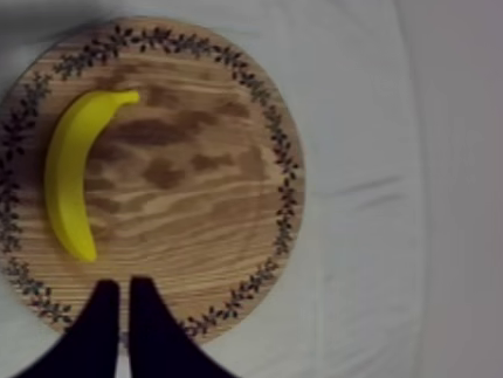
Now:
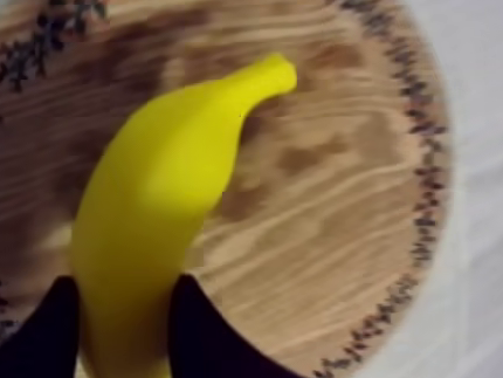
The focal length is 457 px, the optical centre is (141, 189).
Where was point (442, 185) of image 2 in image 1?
[296, 202]
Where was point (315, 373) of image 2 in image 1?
[203, 316]
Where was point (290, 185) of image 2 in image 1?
[197, 175]
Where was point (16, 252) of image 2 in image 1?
[35, 170]
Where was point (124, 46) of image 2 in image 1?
[123, 74]
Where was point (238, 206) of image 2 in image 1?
[165, 180]
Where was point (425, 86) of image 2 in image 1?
[286, 136]
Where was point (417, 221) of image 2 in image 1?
[278, 222]
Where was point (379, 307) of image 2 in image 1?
[251, 277]
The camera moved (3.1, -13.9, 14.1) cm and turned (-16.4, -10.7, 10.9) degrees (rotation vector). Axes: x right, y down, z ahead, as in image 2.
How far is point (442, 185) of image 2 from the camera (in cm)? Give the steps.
In image 1: (296, 202)
Lens distortion: too large to triangulate
Estimated depth ~ 23.9 cm
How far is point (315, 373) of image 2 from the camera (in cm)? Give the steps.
In image 1: (203, 316)
Lens distortion: too large to triangulate
Estimated depth ~ 26.7 cm
